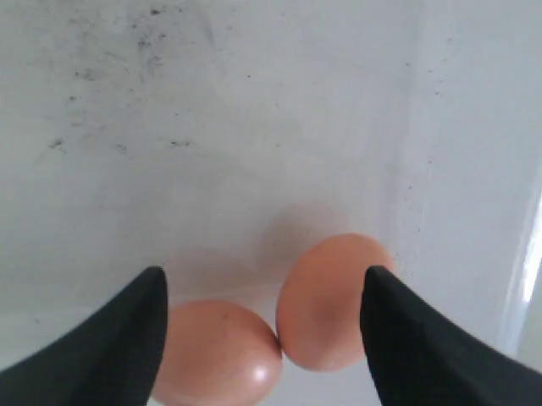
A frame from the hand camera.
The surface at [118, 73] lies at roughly 148 millimetres from the camera.
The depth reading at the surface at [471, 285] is 211 millimetres.
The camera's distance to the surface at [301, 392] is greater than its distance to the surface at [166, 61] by 63 millimetres.
